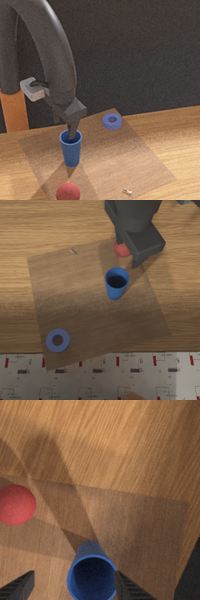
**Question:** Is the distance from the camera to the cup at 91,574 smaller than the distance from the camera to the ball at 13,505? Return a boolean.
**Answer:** false

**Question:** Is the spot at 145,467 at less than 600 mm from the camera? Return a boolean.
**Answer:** true

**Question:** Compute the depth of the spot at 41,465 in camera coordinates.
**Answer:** ~309 mm

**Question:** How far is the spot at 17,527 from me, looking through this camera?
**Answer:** ~307 mm

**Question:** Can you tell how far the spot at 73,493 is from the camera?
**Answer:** ~316 mm

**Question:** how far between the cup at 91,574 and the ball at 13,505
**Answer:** ~165 mm

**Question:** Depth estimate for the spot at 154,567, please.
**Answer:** ~335 mm

